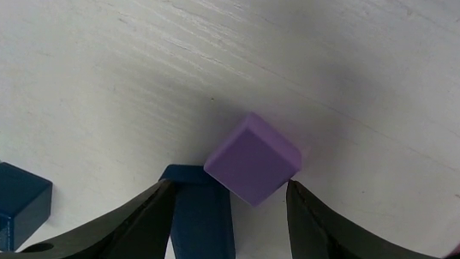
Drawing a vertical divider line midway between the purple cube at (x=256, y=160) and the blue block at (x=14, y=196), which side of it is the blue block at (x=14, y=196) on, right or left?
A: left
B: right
A: left
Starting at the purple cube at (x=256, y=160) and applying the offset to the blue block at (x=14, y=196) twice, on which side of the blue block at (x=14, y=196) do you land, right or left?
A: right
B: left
B: left
